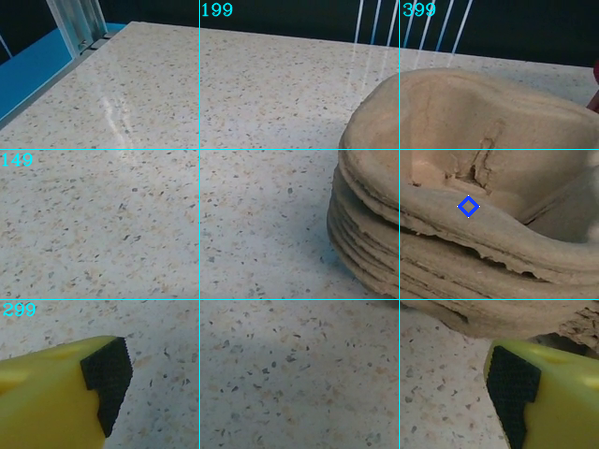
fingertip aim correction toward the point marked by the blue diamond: 4.9 cm to the right and 2.8 cm up
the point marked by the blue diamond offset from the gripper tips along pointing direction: 3.4 cm
